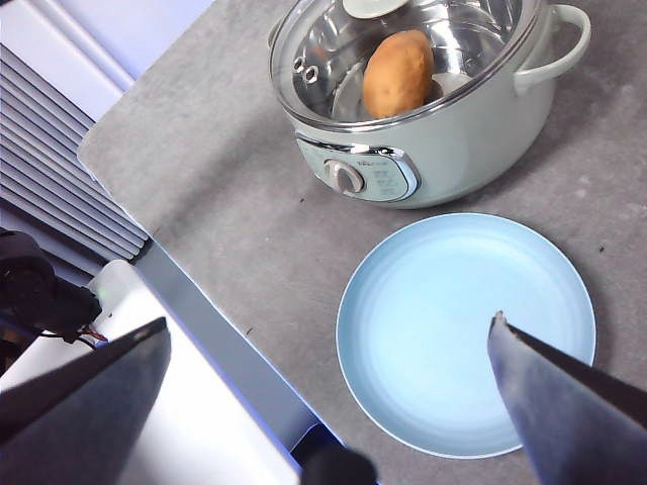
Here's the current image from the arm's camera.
fingertip offset to the plate at (464, 333) - right 110 mm, down 135 mm, forward 208 mm
the orange-brown potato at (396, 73) lateral offset from the jaws - right 59 mm
approach-axis distance from the jaw tips to the orange-brown potato at (396, 73) - 323 mm
the orange-brown potato at (396, 73) up/down offset (gripper frame) - up 65 mm
